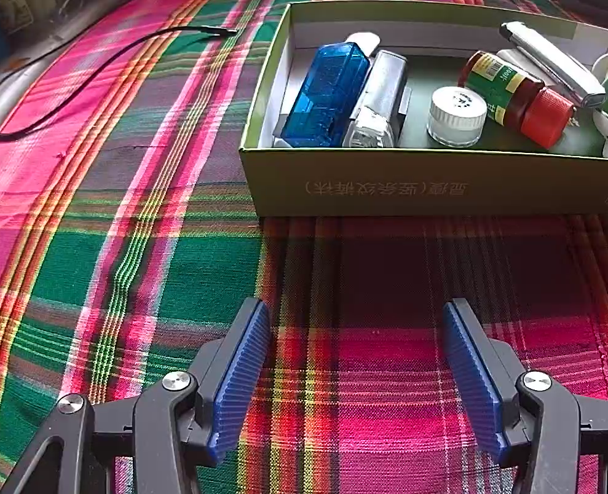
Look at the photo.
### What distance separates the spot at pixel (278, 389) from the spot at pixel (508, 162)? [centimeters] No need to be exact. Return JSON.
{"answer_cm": 11}

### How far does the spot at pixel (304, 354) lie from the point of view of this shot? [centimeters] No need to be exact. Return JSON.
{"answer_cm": 12}

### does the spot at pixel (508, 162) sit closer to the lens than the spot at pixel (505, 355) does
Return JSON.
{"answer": false}

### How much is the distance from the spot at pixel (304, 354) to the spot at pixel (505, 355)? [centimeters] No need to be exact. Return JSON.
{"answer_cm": 6}

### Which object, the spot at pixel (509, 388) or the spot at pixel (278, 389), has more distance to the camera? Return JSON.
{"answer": "spot at pixel (278, 389)"}

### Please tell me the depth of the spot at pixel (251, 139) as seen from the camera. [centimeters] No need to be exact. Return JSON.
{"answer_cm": 14}

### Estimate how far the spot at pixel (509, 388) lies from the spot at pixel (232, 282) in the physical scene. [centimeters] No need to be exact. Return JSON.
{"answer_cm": 10}

